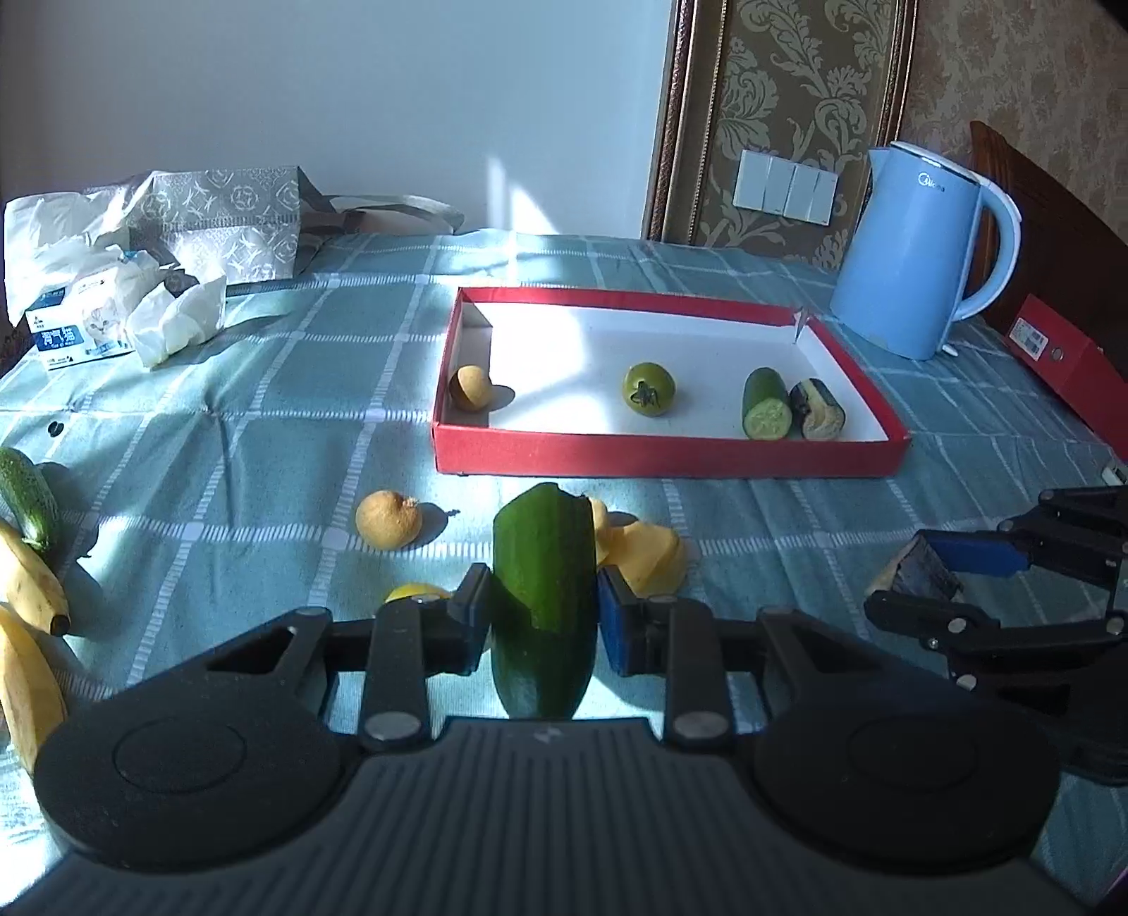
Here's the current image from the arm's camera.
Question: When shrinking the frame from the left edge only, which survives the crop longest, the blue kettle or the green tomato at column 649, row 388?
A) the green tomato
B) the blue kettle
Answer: B

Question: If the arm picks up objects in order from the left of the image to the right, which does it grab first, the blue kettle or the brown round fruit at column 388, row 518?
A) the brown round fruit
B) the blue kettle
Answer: A

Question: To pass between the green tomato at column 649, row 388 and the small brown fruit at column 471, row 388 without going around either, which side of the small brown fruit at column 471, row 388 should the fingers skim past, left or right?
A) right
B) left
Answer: A

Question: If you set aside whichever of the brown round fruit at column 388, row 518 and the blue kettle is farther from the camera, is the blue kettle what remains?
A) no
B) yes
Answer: A

